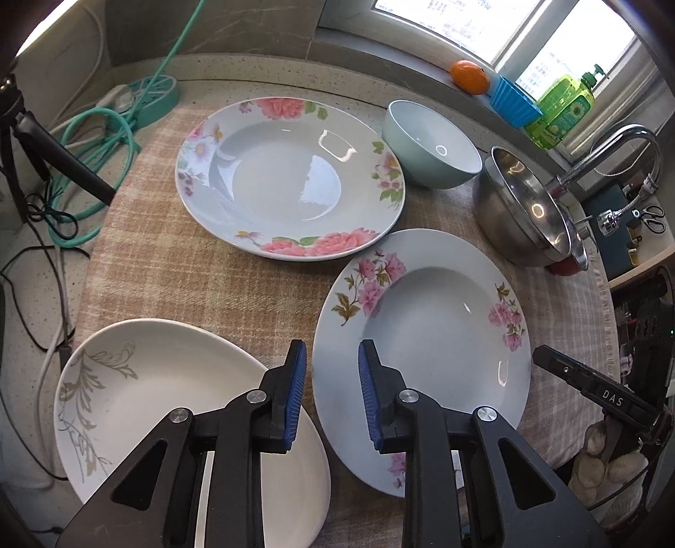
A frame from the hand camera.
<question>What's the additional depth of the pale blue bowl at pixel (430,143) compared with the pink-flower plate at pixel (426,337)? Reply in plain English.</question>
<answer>5.7 cm.</answer>
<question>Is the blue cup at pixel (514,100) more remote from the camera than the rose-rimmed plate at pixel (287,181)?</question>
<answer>Yep.</answer>
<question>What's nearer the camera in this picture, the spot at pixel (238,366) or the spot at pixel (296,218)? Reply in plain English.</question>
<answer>The spot at pixel (238,366), it seems.</answer>
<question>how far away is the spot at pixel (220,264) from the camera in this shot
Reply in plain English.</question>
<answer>Around 16.6 cm.</answer>
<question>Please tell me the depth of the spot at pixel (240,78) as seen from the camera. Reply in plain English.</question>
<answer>That's 29.3 cm.</answer>
